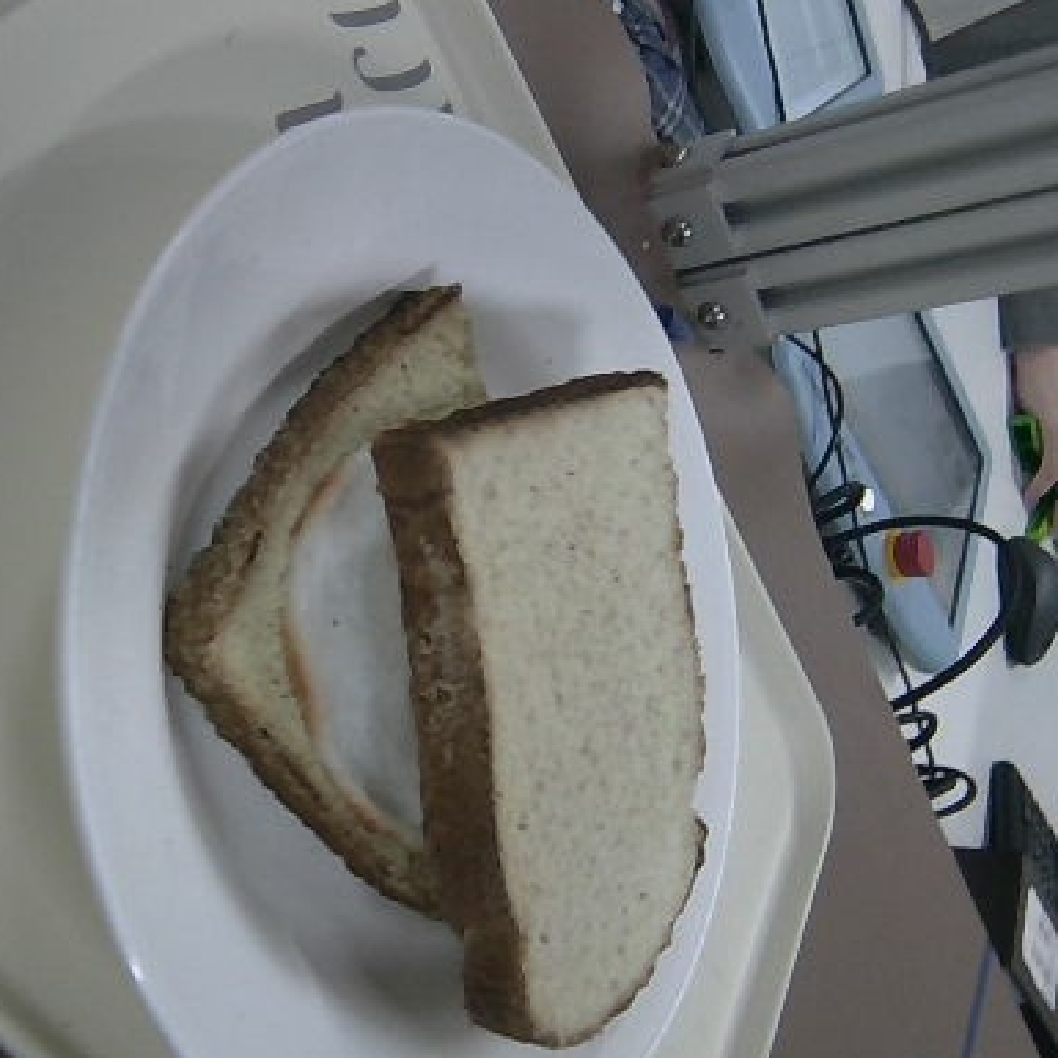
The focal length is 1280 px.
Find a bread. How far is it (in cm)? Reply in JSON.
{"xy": [534, 507], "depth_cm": 26.2}
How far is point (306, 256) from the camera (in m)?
0.259
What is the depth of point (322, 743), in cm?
25.4
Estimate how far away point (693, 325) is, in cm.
42.8
